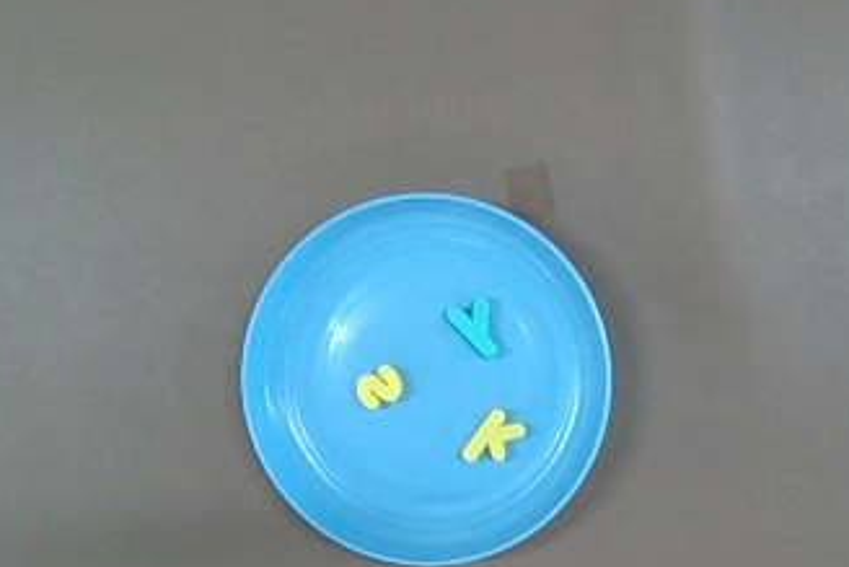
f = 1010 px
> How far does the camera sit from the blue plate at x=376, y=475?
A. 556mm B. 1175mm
A
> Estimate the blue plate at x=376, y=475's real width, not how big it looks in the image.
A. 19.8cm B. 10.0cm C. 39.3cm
A
